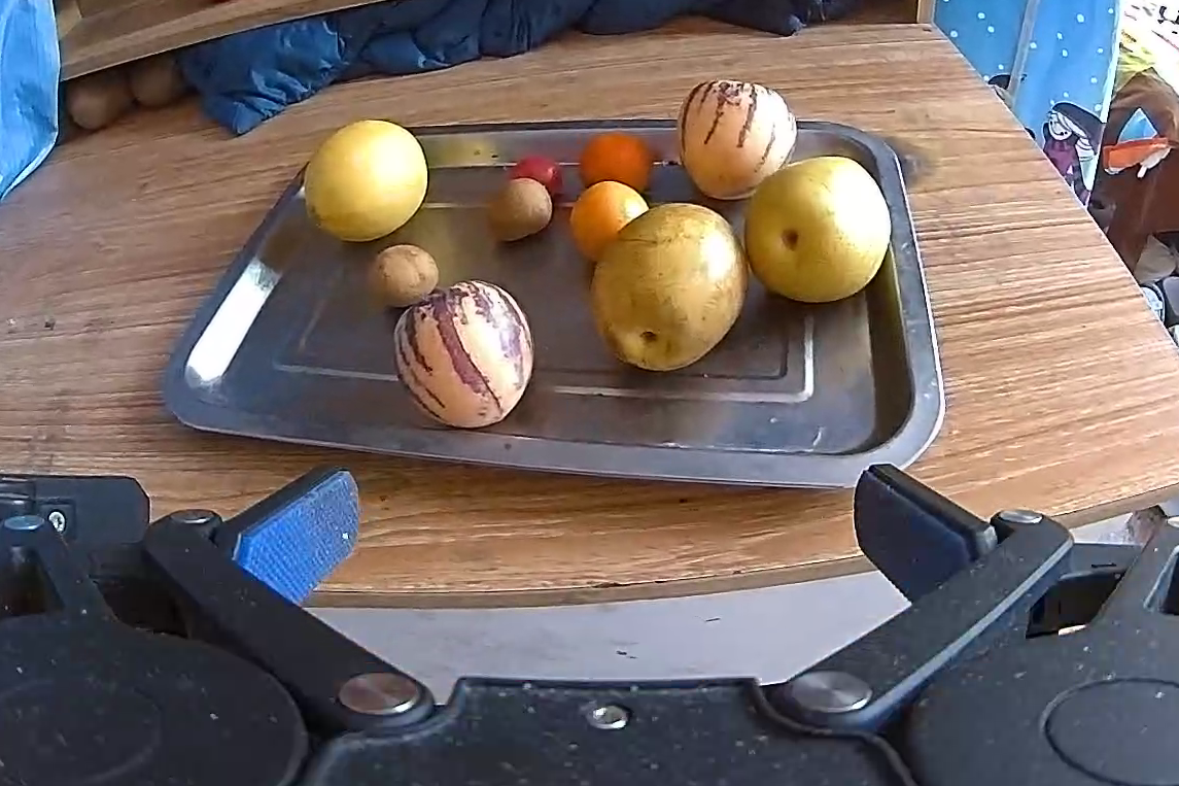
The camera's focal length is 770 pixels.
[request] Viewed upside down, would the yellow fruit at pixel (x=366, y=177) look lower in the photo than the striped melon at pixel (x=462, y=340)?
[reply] Yes.
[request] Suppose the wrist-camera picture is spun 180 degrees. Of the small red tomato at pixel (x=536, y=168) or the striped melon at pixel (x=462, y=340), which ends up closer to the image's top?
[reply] The striped melon.
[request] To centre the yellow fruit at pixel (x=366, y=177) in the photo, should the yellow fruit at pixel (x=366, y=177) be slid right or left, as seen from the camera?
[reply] Right.
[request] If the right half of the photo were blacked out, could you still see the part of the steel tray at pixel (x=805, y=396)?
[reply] No.
